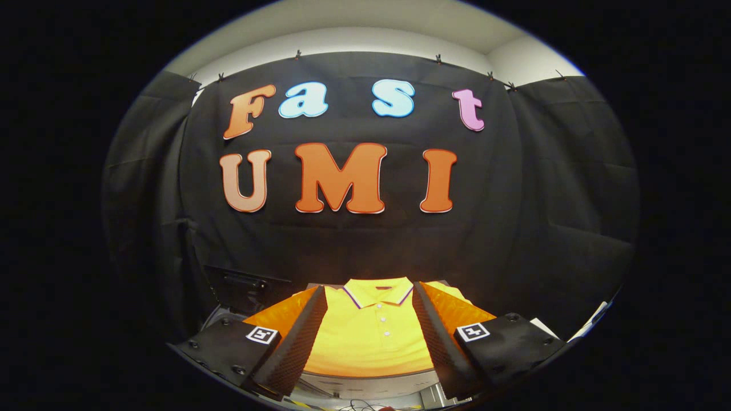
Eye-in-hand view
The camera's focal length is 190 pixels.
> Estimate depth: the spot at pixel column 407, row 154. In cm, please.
Somewhere near 75.9 cm.
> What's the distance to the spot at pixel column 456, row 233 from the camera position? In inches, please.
The depth is 33.8 in.
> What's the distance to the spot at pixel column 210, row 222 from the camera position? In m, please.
The spot at pixel column 210, row 222 sits about 0.728 m away.
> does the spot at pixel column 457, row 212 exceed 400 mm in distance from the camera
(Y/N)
Y
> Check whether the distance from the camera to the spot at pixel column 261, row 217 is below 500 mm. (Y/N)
N
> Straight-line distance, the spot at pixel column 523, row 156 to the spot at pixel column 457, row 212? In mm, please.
approx 652 mm
